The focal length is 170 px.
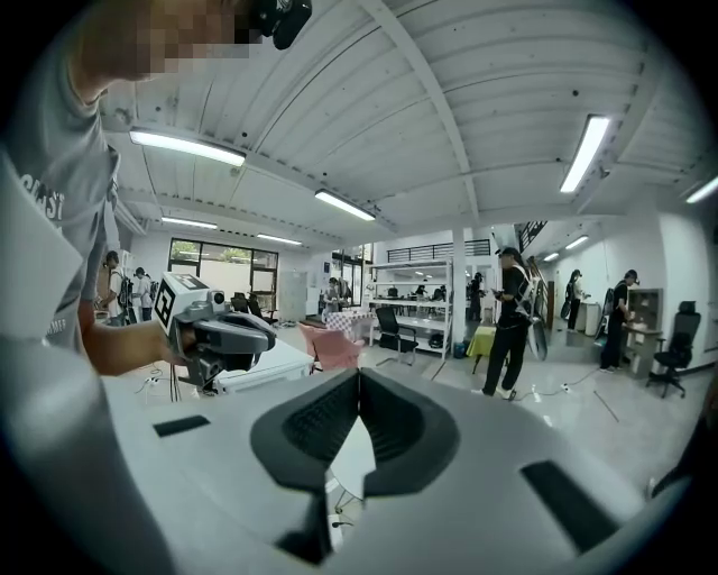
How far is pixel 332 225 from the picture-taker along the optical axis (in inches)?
161.73

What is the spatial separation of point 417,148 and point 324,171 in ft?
4.031

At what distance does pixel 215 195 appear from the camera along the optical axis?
7.571ft

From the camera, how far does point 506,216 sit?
8.100ft

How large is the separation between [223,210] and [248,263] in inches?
105.01

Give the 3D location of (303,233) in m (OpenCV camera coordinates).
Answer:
(-1.484, -1.424, 4.297)

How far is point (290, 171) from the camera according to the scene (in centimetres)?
188.9

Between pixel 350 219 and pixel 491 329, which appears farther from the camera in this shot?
pixel 350 219

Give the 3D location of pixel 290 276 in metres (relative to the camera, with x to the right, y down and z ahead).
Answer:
(-2.409, -0.334, 5.667)

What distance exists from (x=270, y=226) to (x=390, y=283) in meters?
3.086

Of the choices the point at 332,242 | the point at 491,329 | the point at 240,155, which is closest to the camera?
the point at 240,155

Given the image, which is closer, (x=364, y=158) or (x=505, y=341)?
(x=505, y=341)

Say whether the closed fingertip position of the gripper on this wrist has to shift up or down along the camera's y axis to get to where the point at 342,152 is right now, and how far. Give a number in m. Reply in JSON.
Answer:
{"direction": "up", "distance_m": 1.626}

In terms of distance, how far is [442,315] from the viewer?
12.388 feet

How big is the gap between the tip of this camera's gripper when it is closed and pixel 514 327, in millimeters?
2148

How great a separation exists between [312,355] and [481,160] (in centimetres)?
309.9

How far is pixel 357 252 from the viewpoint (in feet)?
18.932

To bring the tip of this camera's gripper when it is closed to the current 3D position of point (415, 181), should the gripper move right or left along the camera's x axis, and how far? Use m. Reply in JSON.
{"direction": "right", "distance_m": 0.834}

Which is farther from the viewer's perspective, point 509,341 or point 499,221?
point 499,221

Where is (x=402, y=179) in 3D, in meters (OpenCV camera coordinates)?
(0.620, -1.544, 2.169)

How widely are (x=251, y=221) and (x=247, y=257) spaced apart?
237.0 cm

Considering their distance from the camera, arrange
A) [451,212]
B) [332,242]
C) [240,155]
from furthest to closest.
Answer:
[332,242] > [451,212] > [240,155]

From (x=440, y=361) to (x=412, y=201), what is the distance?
290.7 centimetres

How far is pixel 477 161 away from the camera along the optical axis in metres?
1.545

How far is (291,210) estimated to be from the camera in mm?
3234

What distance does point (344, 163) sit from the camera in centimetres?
188.3

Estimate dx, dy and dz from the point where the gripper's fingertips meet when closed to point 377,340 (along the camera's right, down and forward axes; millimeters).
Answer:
(437, 1220, 3740)
